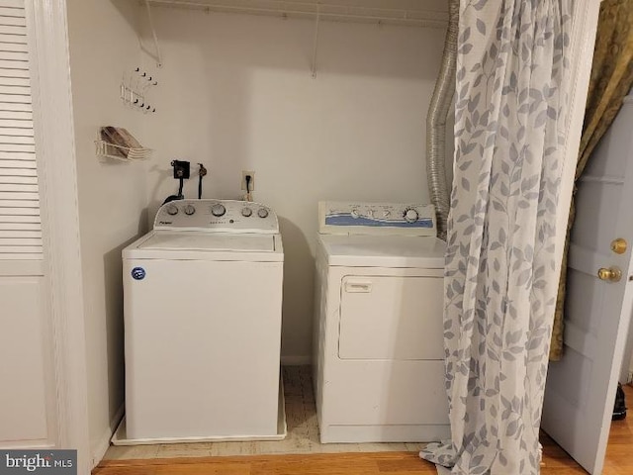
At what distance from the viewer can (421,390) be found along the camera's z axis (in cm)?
178

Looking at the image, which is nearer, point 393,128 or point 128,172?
point 128,172

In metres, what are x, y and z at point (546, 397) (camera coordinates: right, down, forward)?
(1.14, 0.79, 1.94)

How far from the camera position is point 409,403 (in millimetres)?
1794

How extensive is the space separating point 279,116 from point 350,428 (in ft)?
5.62

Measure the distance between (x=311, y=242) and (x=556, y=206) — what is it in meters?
1.37

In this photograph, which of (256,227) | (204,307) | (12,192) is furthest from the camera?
(256,227)

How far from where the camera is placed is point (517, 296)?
1420mm

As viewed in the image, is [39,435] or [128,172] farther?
[128,172]

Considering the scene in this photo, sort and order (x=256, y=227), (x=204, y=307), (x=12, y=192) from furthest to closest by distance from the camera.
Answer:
(x=256, y=227)
(x=204, y=307)
(x=12, y=192)

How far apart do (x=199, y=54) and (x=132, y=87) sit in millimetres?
447

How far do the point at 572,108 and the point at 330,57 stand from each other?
4.34 ft

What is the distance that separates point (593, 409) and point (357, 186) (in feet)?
5.18

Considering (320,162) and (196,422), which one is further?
(320,162)

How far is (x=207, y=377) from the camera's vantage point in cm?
172

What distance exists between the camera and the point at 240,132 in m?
2.29

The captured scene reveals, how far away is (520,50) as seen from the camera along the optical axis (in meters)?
1.38

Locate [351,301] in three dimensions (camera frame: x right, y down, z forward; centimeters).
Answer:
(15, 28, 169)

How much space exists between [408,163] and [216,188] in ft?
3.90

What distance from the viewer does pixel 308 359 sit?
2.54m

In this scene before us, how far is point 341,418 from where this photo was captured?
1785 mm

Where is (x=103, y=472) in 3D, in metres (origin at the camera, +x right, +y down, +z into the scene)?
(-0.87, 0.96, 1.59)

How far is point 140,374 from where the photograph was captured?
5.57 ft
